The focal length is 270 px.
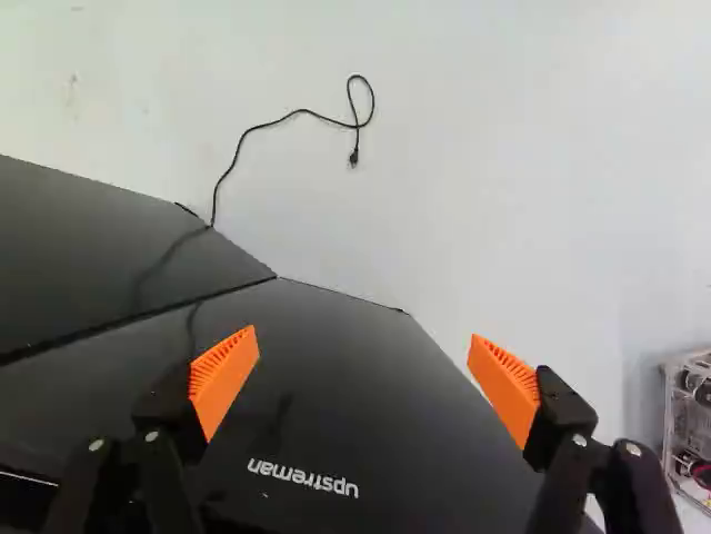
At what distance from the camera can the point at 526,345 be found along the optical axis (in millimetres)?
989

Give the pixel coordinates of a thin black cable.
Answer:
(239,145)

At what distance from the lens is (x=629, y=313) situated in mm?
994

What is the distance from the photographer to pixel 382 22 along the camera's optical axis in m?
0.852

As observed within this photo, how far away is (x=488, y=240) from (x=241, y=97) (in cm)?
95.9

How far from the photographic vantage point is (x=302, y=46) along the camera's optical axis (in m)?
0.849

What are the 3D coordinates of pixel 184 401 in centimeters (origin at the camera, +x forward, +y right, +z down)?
(11.4, -7.8, 5.2)

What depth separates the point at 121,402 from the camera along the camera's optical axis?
0.188 m

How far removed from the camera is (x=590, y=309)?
98.6cm

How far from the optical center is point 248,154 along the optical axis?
874mm

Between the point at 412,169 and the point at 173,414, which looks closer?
the point at 173,414

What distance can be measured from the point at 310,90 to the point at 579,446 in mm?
1057

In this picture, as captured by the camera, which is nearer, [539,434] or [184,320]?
[539,434]

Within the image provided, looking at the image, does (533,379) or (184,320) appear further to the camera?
(184,320)

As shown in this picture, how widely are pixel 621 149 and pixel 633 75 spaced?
0.266 meters

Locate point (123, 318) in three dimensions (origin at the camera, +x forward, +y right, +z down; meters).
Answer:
(0.289, -0.267, 0.043)

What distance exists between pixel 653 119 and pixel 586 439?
1404mm

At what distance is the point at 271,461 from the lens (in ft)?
0.543
